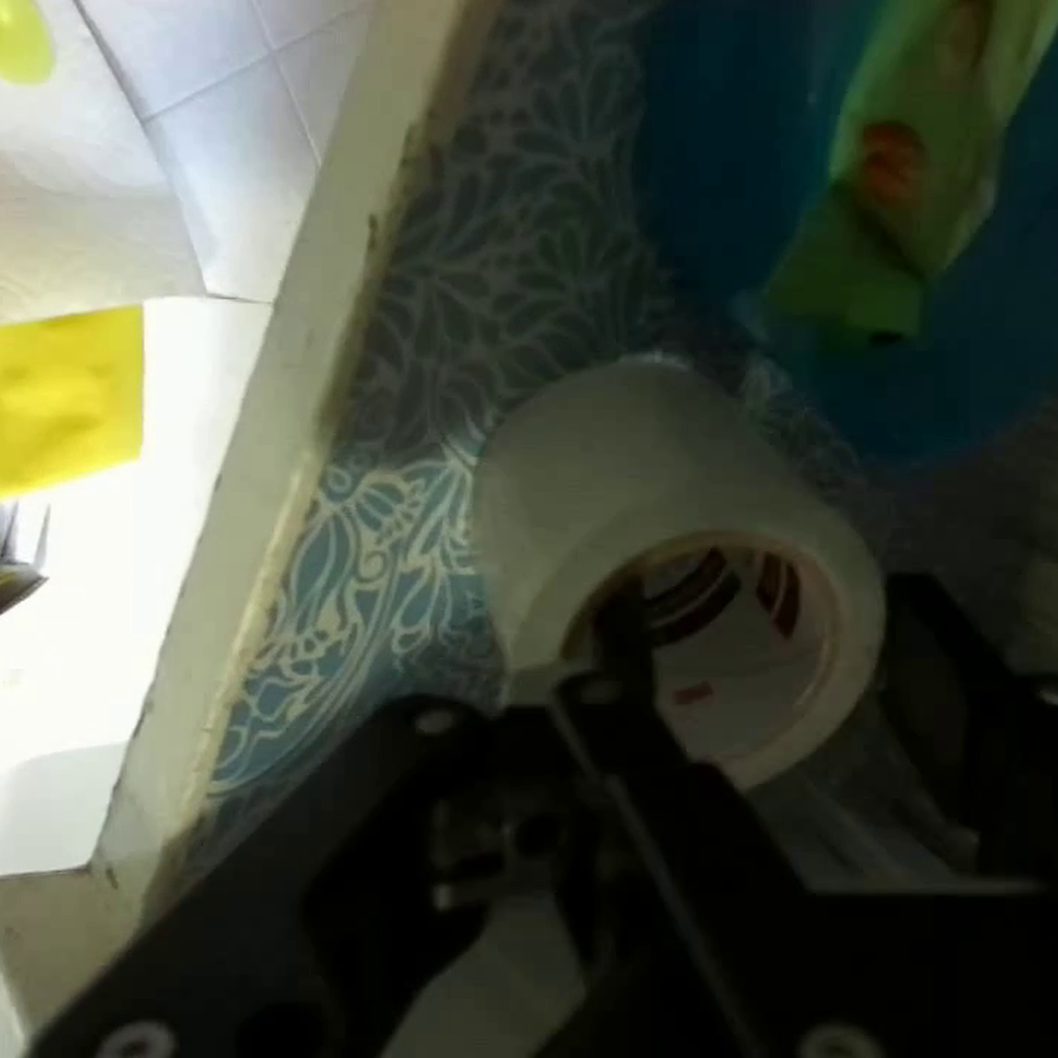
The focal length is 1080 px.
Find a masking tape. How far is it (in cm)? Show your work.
Location: (584, 456)
Opposite edges: (475, 483), (882, 639)
Size in pixels = sqrt((882 - 475)^2 + (639 - 483)^2) = 436 px
True size ≈ 7.1 cm
Distance from the camera = focal length * true size / size in pixels = 1080 * 7.1 / 436 = 17.6 cm
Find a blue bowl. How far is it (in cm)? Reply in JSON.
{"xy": [719, 190], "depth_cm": 16.2}
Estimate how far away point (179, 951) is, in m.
0.086
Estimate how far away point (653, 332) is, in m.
0.202
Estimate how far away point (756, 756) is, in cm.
17.6
